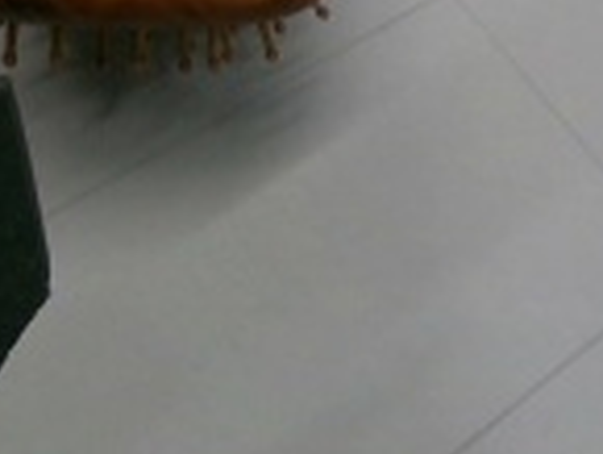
In this photo, does the spot at column 600, row 239 lie less than 38 centimeters from the point the shot was taken from? Return a boolean.
true
what depth is the spot at column 534, row 385 at
20 centimeters
Tell me how far into the scene the spot at column 392, row 264 sits, measured from the camera.
20 centimeters
How far back from the lens is the spot at column 239, row 218?
21 centimeters
What's the z-distance of the spot at column 22, row 389 from the camera?
19 centimeters
Camera distance of the spot at column 268, row 202?
21 centimeters
Give the depth of the spot at column 226, row 118 relative to the camera.
22 centimeters
